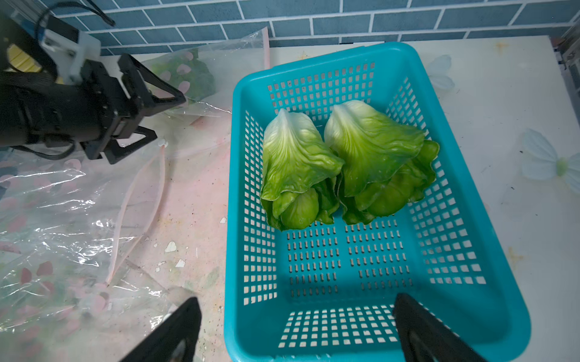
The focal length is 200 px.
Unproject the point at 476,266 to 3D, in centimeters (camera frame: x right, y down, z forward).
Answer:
(17.9, 7.2, 19.8)

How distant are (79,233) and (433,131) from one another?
24.71 inches

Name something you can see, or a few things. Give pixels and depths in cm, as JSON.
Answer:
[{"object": "teal basket", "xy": [452, 238], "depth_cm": 22.4}]

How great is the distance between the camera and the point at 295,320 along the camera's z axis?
0.250 meters

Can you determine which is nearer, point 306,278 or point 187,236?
point 306,278

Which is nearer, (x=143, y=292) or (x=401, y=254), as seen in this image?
(x=401, y=254)

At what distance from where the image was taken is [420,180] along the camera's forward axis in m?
0.237

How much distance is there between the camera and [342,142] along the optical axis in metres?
0.273

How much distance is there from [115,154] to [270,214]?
224 millimetres

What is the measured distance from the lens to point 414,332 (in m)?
0.079

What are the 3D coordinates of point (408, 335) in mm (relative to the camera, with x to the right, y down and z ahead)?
(47, 56, 83)

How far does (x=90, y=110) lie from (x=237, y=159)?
16.4cm

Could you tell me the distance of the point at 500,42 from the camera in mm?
389

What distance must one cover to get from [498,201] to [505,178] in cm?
3.9

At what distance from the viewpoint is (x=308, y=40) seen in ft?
1.570

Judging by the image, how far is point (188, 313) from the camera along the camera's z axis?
8.5cm

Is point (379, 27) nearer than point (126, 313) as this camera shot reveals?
No

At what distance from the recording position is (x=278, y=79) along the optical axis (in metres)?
0.317
